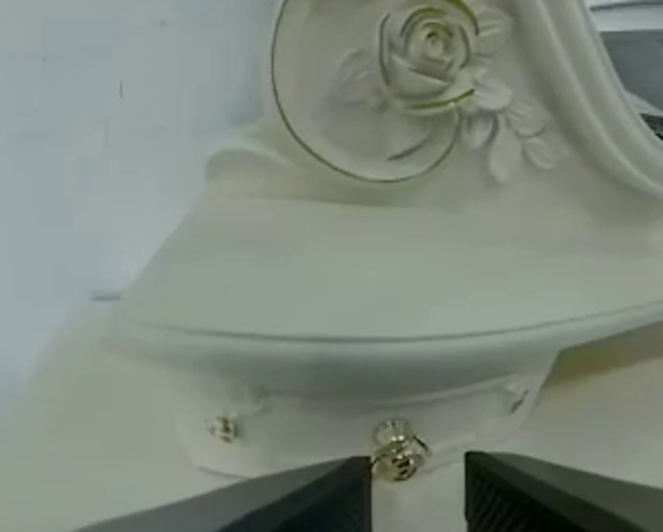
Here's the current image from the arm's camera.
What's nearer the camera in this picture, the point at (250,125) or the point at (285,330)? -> the point at (285,330)
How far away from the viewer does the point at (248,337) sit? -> 96 mm
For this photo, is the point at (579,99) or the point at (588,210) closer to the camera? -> the point at (579,99)
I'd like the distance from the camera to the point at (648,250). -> 249 mm
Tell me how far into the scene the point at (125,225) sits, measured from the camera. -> 250 mm
